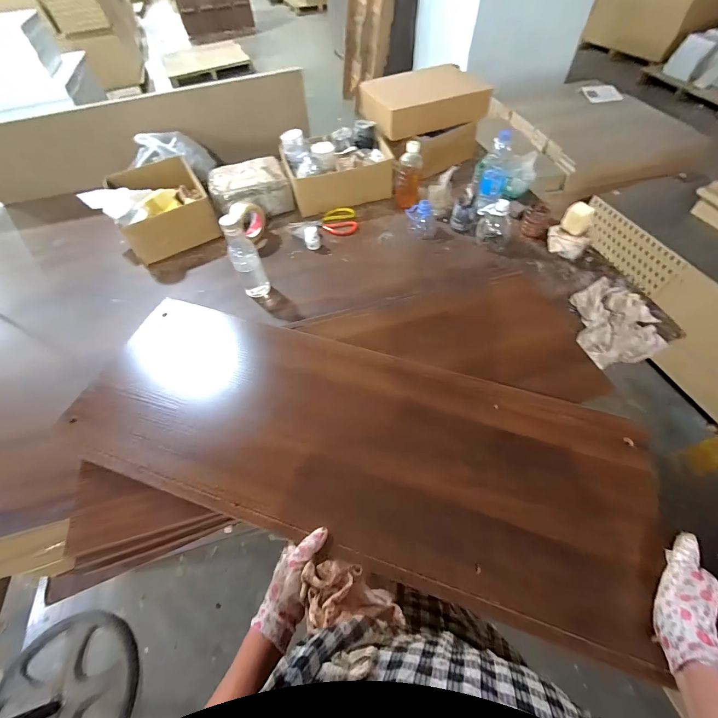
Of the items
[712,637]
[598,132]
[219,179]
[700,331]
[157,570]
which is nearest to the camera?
[712,637]

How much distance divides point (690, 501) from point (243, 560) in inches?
67.99

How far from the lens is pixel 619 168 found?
1.731 metres

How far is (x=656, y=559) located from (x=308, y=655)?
1.521 feet

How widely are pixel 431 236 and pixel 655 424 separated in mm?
1325

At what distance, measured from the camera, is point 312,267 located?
928mm

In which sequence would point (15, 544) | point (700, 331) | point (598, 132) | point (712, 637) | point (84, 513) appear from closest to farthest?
point (712, 637)
point (84, 513)
point (15, 544)
point (700, 331)
point (598, 132)

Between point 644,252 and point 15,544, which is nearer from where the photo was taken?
point 15,544

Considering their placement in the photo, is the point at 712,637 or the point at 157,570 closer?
the point at 712,637

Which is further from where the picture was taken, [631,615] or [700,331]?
[700,331]

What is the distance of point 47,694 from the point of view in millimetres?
991

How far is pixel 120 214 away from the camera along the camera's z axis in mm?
855

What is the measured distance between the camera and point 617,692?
0.867m

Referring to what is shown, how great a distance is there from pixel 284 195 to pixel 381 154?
1.092 ft

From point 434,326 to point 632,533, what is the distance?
1.461 ft

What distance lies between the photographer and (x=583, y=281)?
84.2 cm

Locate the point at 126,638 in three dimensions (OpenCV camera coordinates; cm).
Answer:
(-77.3, 93.2, 108.4)

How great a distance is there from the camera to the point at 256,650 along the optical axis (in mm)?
385

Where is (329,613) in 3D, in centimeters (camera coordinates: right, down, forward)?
(-3.5, 30.2, 38.6)

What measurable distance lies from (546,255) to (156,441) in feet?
3.222

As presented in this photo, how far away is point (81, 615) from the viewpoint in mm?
1134

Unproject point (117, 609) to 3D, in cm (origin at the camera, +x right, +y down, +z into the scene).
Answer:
(-83.8, 86.9, 113.0)

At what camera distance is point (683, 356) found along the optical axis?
1382 mm
